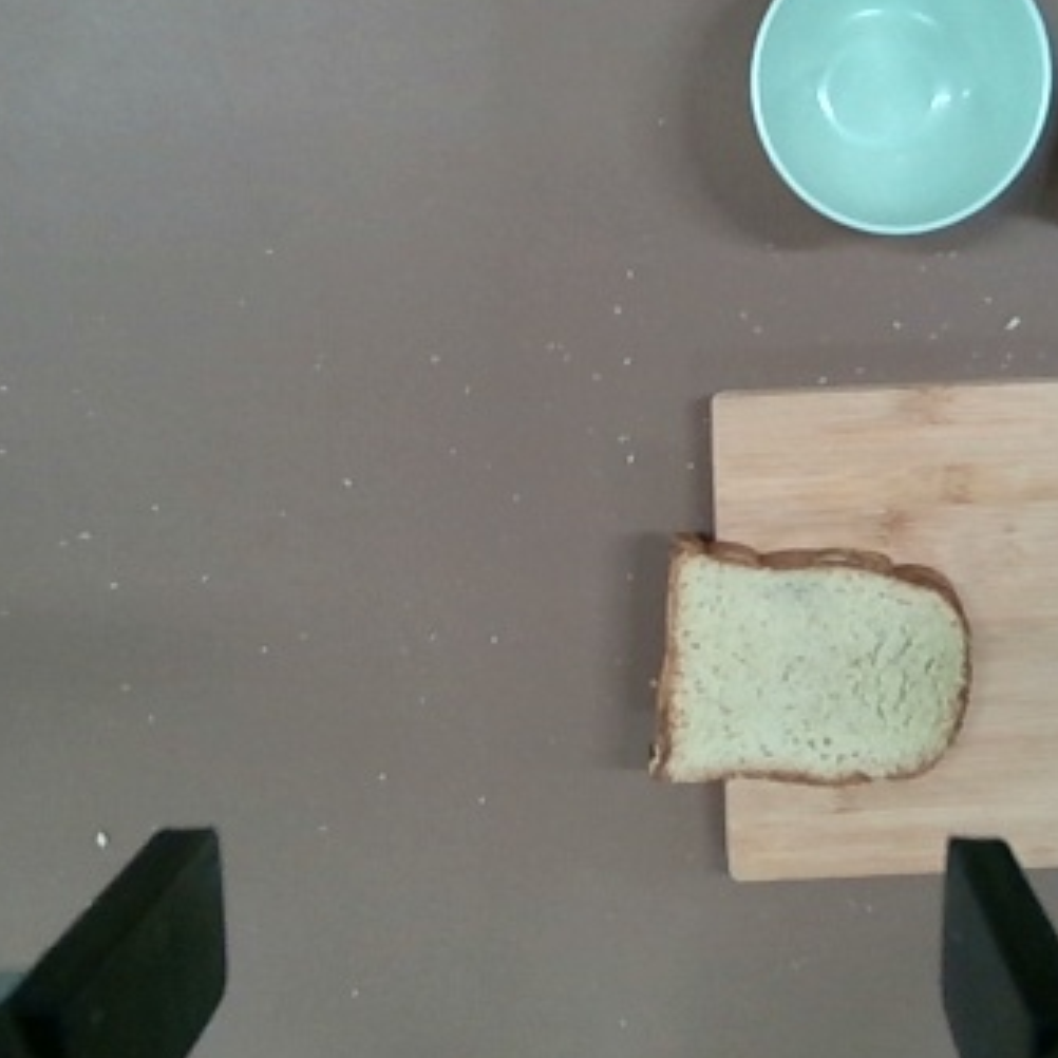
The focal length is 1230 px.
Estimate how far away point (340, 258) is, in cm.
55.2
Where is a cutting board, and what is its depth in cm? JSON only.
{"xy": [1031, 492], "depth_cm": 56.1}
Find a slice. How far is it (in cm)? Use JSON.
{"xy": [818, 666], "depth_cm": 55.6}
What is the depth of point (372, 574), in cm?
57.9
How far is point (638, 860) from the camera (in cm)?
60.7
